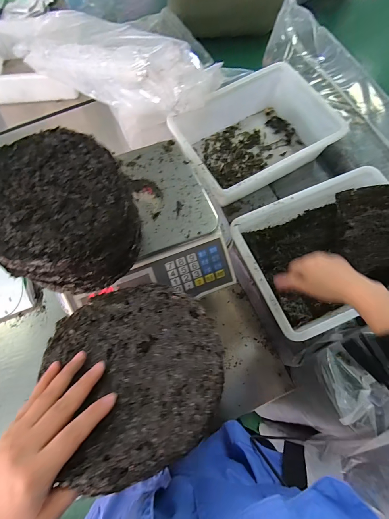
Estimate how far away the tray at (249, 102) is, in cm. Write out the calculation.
Edge pixels: (193, 167), (320, 96)
Physical span: about 38.4 cm
Span in the image = sqrt((320 - 193)^2 + (167 - 96)^2) = 145 px
Focal length: about 270 px
Distance = focal length * physical span / span in the image = 270 * 38.4 / 145 = 71.5 cm
